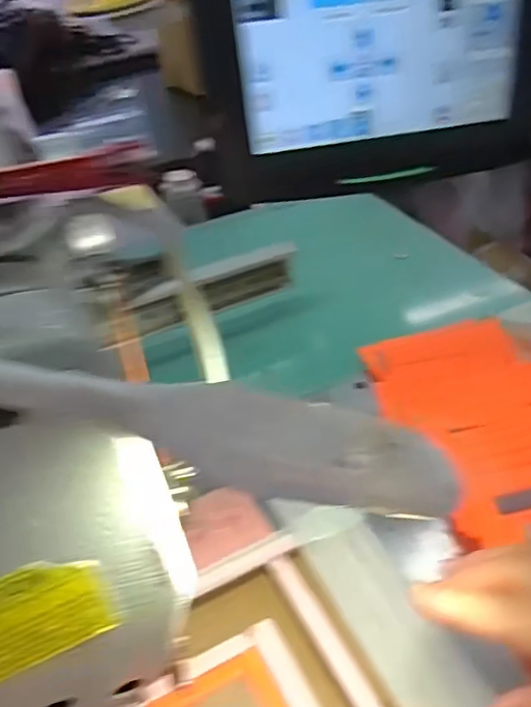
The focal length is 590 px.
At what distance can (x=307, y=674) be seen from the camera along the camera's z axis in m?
0.30

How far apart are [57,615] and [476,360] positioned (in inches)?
15.19

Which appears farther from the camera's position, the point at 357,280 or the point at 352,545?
the point at 357,280

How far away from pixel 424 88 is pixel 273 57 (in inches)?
3.55

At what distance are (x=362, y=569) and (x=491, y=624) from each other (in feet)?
0.49

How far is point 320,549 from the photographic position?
1.190 ft

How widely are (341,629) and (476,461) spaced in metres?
0.16

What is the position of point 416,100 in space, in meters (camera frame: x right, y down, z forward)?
(0.089, -0.146, 0.362)

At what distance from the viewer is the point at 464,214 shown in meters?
1.17

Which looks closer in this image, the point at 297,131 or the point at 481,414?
the point at 297,131

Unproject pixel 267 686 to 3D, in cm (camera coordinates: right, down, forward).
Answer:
(0.1, 17.7, 29.9)

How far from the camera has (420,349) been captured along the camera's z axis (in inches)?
19.45

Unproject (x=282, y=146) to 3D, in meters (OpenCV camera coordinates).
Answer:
(0.010, -0.118, 0.358)

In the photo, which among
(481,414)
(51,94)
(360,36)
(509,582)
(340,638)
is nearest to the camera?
(509,582)

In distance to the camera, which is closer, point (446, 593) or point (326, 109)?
point (446, 593)

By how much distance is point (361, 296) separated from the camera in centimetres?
63.9

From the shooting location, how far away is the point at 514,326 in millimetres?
618

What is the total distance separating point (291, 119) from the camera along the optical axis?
1.158ft

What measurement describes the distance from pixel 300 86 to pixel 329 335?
0.33 meters

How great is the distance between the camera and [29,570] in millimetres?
145

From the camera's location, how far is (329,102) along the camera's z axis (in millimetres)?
353

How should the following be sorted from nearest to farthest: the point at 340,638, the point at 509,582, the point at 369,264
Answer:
the point at 509,582
the point at 340,638
the point at 369,264

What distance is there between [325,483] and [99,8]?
80.0 cm
